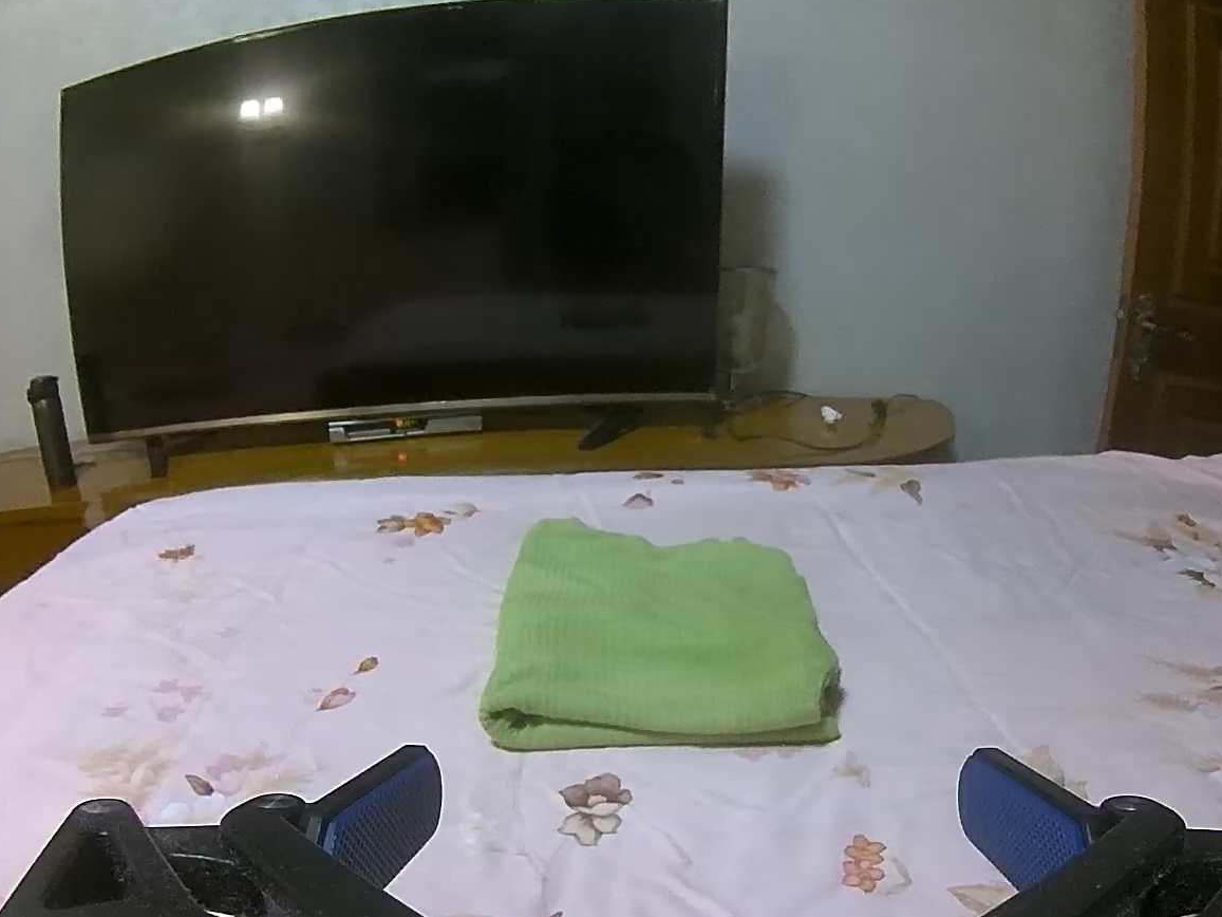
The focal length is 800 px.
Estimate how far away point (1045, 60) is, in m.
1.359
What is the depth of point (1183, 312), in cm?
149.4
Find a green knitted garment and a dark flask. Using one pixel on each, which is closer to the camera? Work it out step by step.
Green knitted garment: at (661, 643), depth ≈ 54.0 cm
Dark flask: at (51, 432), depth ≈ 101.3 cm
Compare the depths: 54.0 < 101.3
Closer: green knitted garment
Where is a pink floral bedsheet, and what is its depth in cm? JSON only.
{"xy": [1020, 596], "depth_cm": 66.1}
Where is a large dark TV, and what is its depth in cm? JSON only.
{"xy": [397, 216], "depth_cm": 110.1}
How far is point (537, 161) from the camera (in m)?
1.102
